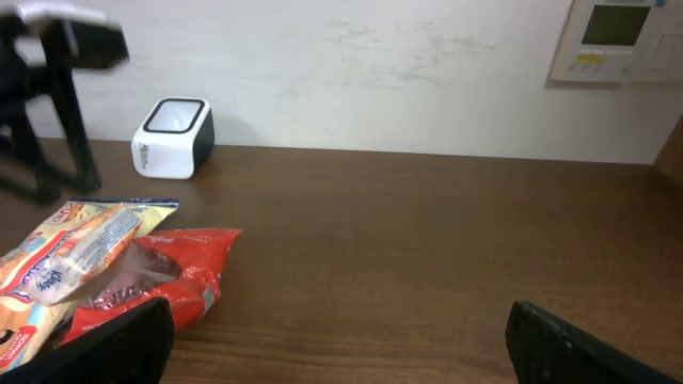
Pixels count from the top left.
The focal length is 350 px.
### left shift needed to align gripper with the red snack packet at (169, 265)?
yes

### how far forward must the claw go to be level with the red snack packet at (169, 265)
17.2 centimetres from the fingertips.

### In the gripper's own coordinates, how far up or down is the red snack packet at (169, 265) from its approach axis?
Move the gripper 11.2 centimetres down.

